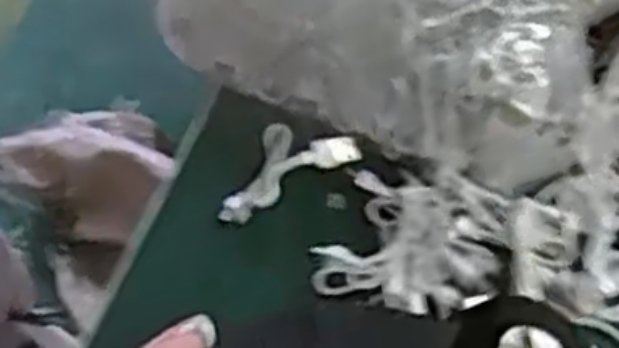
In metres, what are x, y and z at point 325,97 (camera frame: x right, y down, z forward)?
(0.008, -0.037, 0.540)

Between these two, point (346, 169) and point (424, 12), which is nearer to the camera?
point (424, 12)

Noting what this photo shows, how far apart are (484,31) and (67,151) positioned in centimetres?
82.5

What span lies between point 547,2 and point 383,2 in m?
0.075

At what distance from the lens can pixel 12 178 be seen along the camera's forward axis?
1.301 meters

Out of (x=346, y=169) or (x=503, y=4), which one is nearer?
(x=503, y=4)

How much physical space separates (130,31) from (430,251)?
43.93 inches

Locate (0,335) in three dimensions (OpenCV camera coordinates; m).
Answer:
(-0.311, 0.163, 1.104)

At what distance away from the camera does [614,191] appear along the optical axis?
52.7cm

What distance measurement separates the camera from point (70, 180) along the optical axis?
49.21 inches

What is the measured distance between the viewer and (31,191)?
50.88 inches

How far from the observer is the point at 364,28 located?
20.02 inches

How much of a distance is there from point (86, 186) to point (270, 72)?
2.450 feet

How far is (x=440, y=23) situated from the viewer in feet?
1.641

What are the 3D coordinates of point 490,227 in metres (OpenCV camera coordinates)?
(0.085, 0.025, 0.521)

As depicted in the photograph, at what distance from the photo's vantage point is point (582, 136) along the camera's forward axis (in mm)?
531

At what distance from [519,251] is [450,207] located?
3.8cm

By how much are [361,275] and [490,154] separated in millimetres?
93

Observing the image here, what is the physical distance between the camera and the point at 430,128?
1.747 feet

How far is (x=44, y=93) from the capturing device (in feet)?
5.135
